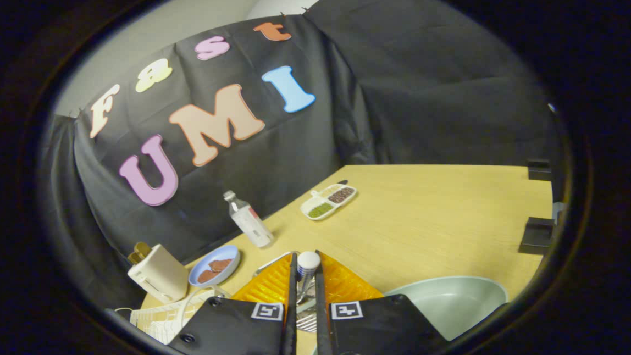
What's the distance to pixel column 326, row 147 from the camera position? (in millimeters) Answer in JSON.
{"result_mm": 924}
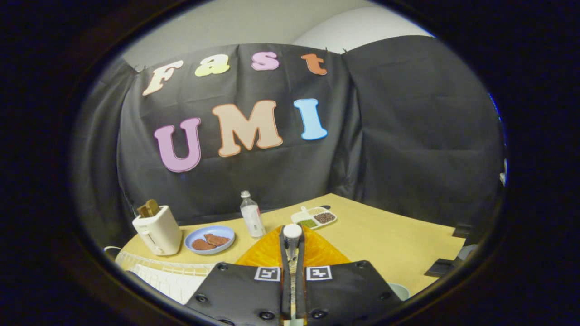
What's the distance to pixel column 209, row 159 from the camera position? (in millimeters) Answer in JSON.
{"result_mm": 742}
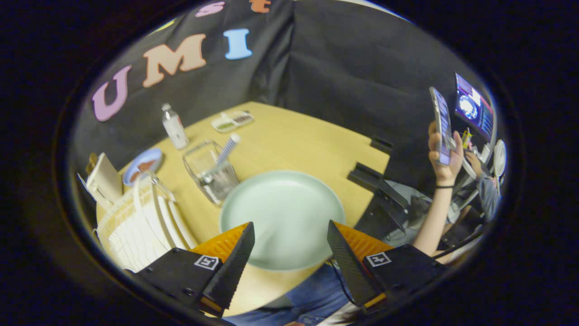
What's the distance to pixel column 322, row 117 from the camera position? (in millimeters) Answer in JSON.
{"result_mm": 1104}
